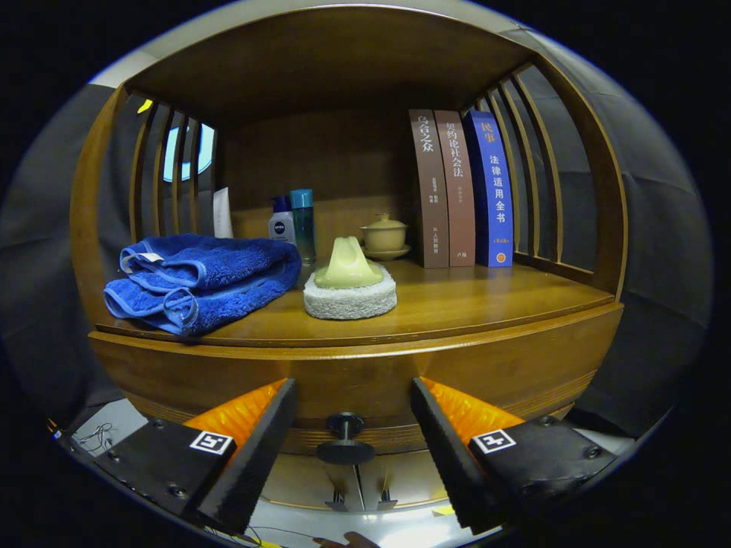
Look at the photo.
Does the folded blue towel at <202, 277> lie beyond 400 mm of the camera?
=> no
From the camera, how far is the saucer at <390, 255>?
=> 390 mm
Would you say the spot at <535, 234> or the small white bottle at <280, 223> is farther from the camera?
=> the small white bottle at <280, 223>
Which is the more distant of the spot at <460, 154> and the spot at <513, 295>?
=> the spot at <460, 154>
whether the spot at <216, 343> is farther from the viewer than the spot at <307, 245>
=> no
